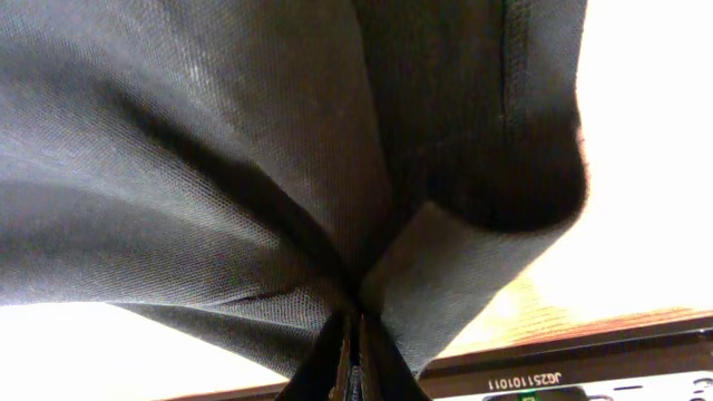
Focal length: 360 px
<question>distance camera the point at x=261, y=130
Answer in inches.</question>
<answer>Its depth is about 4.5 in.</answer>
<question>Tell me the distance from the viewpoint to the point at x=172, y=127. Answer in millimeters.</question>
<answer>Roughly 120 mm.</answer>
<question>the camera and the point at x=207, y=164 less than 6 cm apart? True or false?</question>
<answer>false</answer>
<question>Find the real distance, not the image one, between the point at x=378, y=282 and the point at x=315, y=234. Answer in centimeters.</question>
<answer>That's roughly 2.8 cm.</answer>
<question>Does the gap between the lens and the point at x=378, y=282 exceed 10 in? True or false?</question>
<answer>false</answer>
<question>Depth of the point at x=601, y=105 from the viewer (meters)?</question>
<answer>About 0.115 m.</answer>
